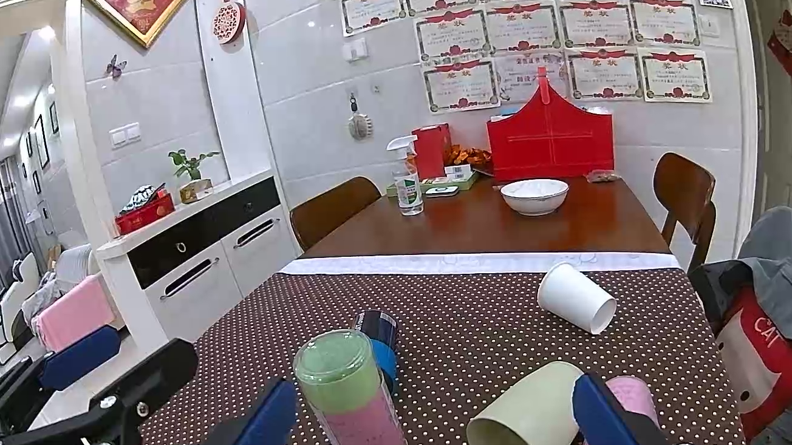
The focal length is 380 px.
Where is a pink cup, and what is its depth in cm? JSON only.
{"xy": [630, 395], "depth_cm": 27.6}
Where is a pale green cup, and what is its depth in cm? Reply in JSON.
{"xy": [526, 425], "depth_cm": 25.8}
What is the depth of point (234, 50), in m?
1.444
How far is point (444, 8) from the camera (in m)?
1.153
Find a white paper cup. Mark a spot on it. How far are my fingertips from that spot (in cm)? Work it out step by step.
Where the fingertips would meet: pixel (436, 381), depth ~ 12.9 cm
White paper cup: pixel (578, 298), depth ~ 43.9 cm
Ahead = object depth - fingertip depth = 43.9 - 12.9 = 31.0 cm
Right of the fingertips ~ 17.9 cm
Down from the fingertips ~ -1.2 cm
Straight-line distance = sqrt(ahead**2 + right**2 + down**2) = sqrt(31.0**2 + 17.9**2 + (-1.2)**2) = 35.8 cm
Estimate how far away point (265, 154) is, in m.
1.670
